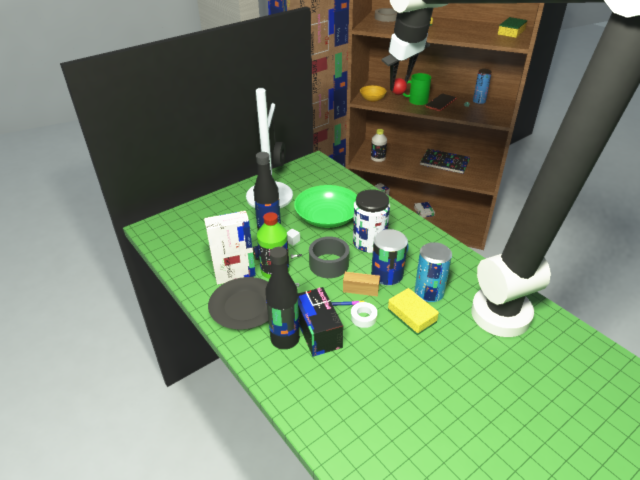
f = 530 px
Which one is less deep in the scene, the bowl @ column 326, row 205 or the plate @ column 239, row 303?
The plate.
please estimate depth for the block @ column 361, row 284
Say it as you would aloud.
One hundred fifteen centimetres.
Could you estimate how far the box @ column 319, row 322 is from the camera? Say it as you would aloud.
One hundred two centimetres.
Along the viewing direction, how far away is the spot at pixel column 554, row 94? Say it as you would aloud.
Three hundred seventy centimetres.
Looking at this photo, what's the depth of the spot at pixel column 216, row 309? Say it as you would aloud.
One hundred twelve centimetres.
From the camera's viewpoint, is the spot at pixel column 436, row 73 closer in than the spot at pixel column 370, row 286? Return a boolean.
False
How far away does the spot at pixel column 68, row 317 sit from the point where this was shot? Say it as you would aloud.
Two hundred twelve centimetres.
